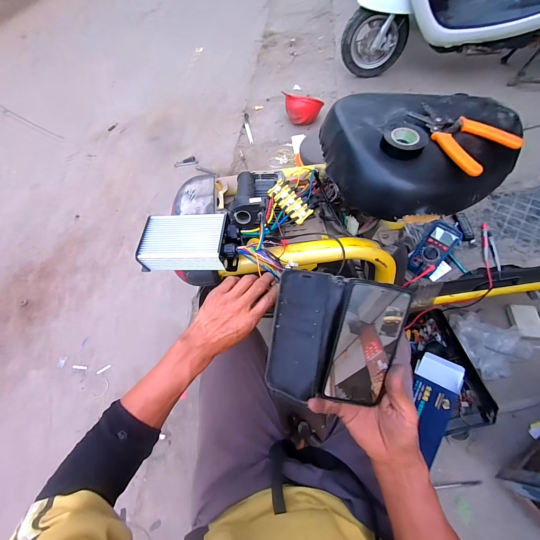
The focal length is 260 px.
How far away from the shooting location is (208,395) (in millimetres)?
515

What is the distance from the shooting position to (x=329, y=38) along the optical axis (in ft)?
6.255

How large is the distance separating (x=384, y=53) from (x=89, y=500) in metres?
2.081

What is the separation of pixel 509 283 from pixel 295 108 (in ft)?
4.256

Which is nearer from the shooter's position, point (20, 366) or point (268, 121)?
point (20, 366)

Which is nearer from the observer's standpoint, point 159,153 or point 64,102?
point 159,153

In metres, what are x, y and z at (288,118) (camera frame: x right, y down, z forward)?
(0.111, -0.912, 1.588)

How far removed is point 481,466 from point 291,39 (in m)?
2.630

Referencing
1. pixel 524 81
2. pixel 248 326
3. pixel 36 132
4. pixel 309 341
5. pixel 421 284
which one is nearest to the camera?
pixel 309 341

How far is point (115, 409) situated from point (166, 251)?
0.252 metres

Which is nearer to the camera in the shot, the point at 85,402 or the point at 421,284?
the point at 421,284

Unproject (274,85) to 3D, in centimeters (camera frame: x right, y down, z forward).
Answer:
(3.1, -122.7, 175.6)

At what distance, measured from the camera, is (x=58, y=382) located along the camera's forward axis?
967 millimetres

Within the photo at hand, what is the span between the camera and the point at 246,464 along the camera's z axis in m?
0.475

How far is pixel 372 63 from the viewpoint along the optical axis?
5.054ft

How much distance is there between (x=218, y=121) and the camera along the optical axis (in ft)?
5.330

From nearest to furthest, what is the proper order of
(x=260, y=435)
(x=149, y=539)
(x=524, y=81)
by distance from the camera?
1. (x=260, y=435)
2. (x=149, y=539)
3. (x=524, y=81)

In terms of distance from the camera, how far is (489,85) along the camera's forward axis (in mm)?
1389

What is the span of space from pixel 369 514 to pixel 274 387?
0.259 meters

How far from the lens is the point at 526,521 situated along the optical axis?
2.210 ft

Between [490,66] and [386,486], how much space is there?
196.0 cm

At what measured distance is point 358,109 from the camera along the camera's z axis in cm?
44.3

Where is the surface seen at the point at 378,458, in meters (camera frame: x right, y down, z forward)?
(0.140, 0.241, 0.338)
